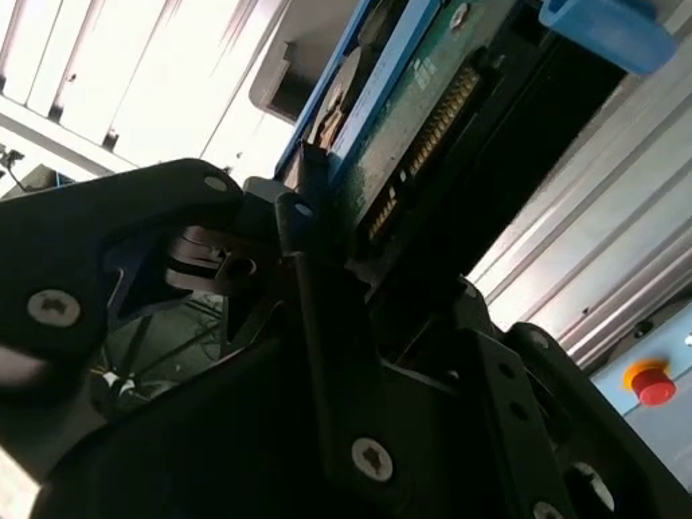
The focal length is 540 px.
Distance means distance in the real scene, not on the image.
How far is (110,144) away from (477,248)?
13.37 inches

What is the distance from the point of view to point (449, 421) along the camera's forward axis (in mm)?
88

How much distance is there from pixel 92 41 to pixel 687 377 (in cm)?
52.6

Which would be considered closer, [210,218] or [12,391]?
[12,391]

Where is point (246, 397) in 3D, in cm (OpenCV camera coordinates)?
(-1.4, 1.9, 7.3)

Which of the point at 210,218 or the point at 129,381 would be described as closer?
the point at 210,218

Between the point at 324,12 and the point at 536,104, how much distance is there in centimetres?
25.9

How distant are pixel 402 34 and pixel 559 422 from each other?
0.099m

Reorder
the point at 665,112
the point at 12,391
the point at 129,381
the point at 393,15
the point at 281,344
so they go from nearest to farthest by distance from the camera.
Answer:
1. the point at 12,391
2. the point at 281,344
3. the point at 393,15
4. the point at 665,112
5. the point at 129,381

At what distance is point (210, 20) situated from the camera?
32.5 cm

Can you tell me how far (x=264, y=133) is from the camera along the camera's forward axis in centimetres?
36.8

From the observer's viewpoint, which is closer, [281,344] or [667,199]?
[281,344]

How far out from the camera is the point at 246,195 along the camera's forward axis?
0.116 meters

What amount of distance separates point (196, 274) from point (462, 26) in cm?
7.6

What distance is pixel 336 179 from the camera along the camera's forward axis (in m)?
0.144

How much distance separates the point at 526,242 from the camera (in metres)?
0.424

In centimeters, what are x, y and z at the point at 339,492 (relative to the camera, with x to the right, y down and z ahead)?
(-0.1, 2.6, 6.2)

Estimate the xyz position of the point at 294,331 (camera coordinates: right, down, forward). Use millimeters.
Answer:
(-8, 11, 84)

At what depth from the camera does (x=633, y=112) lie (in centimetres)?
36.6

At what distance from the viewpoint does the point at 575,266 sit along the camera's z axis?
0.438 m

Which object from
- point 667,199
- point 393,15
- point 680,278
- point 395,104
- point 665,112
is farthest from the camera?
point 680,278

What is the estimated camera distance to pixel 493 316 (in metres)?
0.466

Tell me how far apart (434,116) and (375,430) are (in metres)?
0.066
